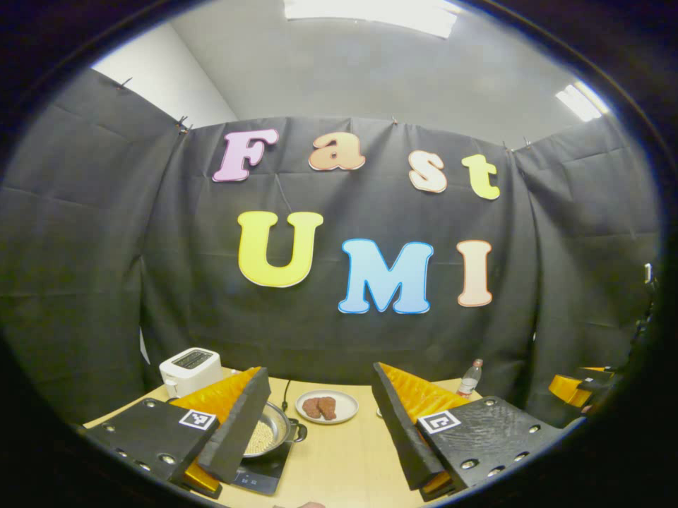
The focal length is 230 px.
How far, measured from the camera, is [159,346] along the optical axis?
0.779 m

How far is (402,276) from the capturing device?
0.877 metres

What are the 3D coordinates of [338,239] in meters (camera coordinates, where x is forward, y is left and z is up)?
(0.889, 0.001, 0.065)

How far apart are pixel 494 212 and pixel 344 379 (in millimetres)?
1131

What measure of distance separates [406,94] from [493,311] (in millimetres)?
2140

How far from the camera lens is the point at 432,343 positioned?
0.858m

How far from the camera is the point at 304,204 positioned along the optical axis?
89.9 centimetres

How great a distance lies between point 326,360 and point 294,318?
25.2cm

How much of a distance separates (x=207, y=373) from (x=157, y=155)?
4.102 ft

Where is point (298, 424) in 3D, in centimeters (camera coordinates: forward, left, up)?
(50.7, 11.5, -61.1)

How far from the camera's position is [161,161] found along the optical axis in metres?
0.855

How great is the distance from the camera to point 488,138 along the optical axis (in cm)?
170.3

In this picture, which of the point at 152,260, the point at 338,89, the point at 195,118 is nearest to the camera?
the point at 152,260

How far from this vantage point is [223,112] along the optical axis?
5.516 ft

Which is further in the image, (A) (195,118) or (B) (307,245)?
(A) (195,118)

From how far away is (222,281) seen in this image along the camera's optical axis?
864 mm

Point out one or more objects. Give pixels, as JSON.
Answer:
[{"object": "black cloth booth wall", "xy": [85, 268]}]
